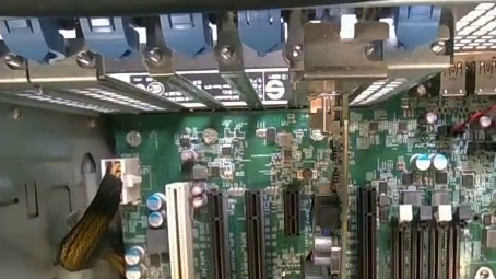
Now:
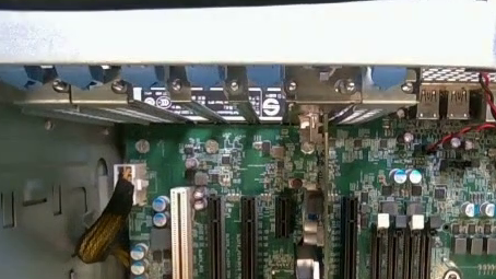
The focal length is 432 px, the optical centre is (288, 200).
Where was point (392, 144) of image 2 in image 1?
[413, 127]
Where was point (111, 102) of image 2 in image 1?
[78, 79]
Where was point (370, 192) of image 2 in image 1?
[390, 181]
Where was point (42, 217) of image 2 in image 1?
[12, 220]
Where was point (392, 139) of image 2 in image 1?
[413, 121]
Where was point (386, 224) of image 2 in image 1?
[408, 217]
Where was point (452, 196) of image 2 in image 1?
[482, 183]
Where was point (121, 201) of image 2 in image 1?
[106, 199]
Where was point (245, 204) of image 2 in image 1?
[249, 198]
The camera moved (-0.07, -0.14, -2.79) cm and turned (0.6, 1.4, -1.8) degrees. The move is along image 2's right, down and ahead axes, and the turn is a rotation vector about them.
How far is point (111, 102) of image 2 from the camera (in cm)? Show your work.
In image 1: (78, 79)
Lens distortion: small
Without the rotation = (78, 79) rotated by (-0.6, -1.4, 1.8) degrees = (69, 76)
Disparity in x = 69 - 111 = -42 px
Pixels from centre = 69 - 288 = -219 px
Depth = (focal length * move right - pixels from centre * move ahead) / disparity = (432 * (-0.07) - (-219) * (-2.79)) / (-42) = (-30.24 - 611.01) / (-42) = -641.25 / (-42) = 15.3 cm
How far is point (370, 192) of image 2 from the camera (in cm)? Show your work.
In image 1: (390, 181)
Lens distortion: small
Without the rotation = (390, 181) rotated by (-0.6, -1.4, 1.8) degrees = (379, 189)
Disparity in x = 379 - 370 = 9 px, too small to triangulate
Depth: about 26.7 cm
